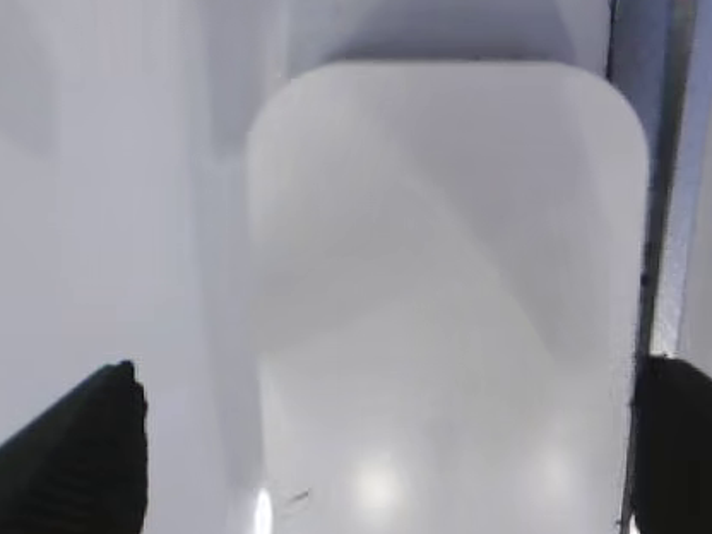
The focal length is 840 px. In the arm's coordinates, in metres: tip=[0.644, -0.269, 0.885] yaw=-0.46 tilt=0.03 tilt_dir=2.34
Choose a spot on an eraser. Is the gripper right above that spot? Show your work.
Eraser: pixel (442, 372)
Where the gripper would land: (388, 296)
Gap right in the image ~ 0.010 m
Gap up in the image ~ -0.016 m
Image right, in the arm's axes = (cos(yaw), sin(yaw)) = (cos(-0.46), sin(-0.46)) = (0.896, -0.444)
Image up, in the arm's axes = (-sin(yaw), cos(yaw)) = (0.444, 0.896)
Move = gap right * image right + gap up * image up = 0.010 * (0.896, -0.444) + (-0.016) * (0.444, 0.896) = (0.002, -0.019) m
Goal = tip + move = (0.644, -0.269) + (0.002, -0.019) = (0.646, -0.288) m
Distance to move = sqrt(0.002**2 + (-0.019)**2) = 0.019 m
Lined up (within 0.02 m)? 0.019 < 0.02, so yes
